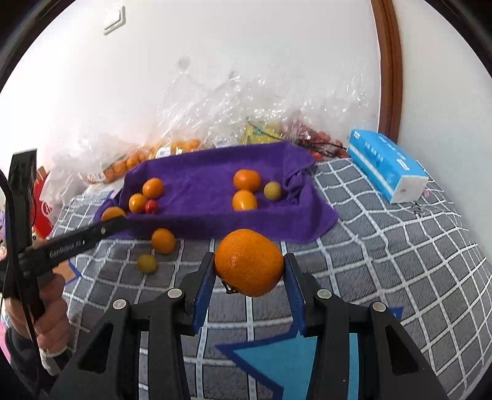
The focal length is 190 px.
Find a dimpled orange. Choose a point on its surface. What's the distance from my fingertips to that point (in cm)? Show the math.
Where the fingertips would meet: pixel (251, 262), depth: about 12.9 cm
Dimpled orange: pixel (249, 262), depth: about 9.7 cm
Ahead = object depth - fingertip depth = 9.7 - 12.9 = -3.2 cm
Right of the fingertips: about -0.1 cm
Down from the fingertips: about -0.9 cm
Distance = sqrt(ahead^2 + right^2 + down^2) = sqrt((-3.2)^2 + (-0.1)^2 + (-0.9)^2) = 3.3 cm
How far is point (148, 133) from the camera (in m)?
0.489
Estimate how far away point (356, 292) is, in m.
0.149
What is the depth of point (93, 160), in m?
0.320
